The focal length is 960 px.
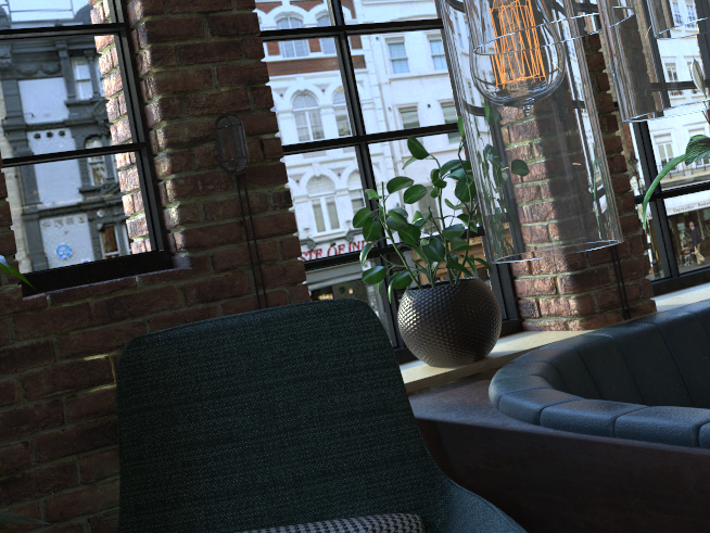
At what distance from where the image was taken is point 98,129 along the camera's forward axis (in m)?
2.31

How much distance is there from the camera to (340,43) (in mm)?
2911

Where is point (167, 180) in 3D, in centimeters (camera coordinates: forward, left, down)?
(229, 45, -21)

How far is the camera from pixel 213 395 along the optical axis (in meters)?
2.04

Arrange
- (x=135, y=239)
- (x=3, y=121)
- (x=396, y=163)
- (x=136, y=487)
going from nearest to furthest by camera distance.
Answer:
(x=136, y=487) < (x=3, y=121) < (x=135, y=239) < (x=396, y=163)

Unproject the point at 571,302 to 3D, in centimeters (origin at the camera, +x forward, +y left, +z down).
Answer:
(299, -63, 10)

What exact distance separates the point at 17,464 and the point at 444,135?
67.4 inches

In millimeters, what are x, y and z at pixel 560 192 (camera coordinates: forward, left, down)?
(579, -118, -44)

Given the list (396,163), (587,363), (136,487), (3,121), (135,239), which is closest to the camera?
(136,487)

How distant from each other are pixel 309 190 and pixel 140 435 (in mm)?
1037

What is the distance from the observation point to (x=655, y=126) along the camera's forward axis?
3660 millimetres

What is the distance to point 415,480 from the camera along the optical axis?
2.10 metres

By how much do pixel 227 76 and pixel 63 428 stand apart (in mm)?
939

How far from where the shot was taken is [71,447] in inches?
81.9

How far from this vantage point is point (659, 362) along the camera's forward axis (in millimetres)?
2845

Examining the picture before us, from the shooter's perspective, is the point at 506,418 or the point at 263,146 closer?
the point at 506,418

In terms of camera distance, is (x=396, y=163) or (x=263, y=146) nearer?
(x=263, y=146)

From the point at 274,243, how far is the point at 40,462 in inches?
30.3

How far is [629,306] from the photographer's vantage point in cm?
309

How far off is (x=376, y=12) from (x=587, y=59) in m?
0.67

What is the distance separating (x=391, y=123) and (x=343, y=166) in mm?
233

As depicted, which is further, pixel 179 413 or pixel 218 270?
pixel 218 270

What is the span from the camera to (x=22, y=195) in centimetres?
219
